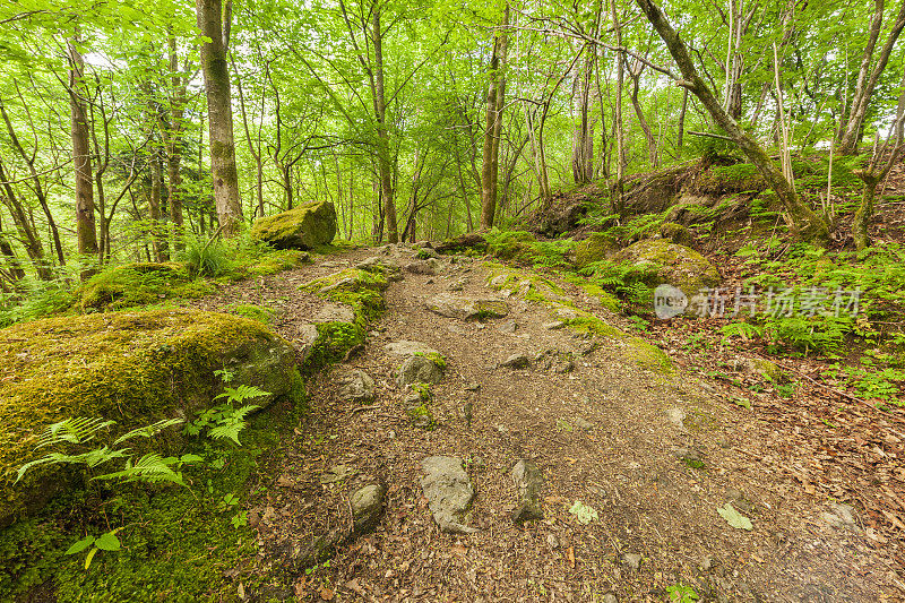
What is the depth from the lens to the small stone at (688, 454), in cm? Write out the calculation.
Edge pixels: (672, 452), (700, 455)
Physical size parallel to the image plane: about 26.8 cm
Size in the image = sqrt((700 - 672)^2 + (455 - 452)^2) = 28 px
Focal length: about 310 px
Depth = focal length * physical size / size in the image = 310 * 26.8 / 28 = 296.7 cm
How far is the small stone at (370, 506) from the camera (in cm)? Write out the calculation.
Edge pixels: (367, 485), (367, 531)
Physical size parallel to the image plane: about 31.7 cm
Size in the image = 531 - 485 = 46 px
Depth = focal length * physical size / size in the image = 310 * 31.7 / 46 = 213.6 cm
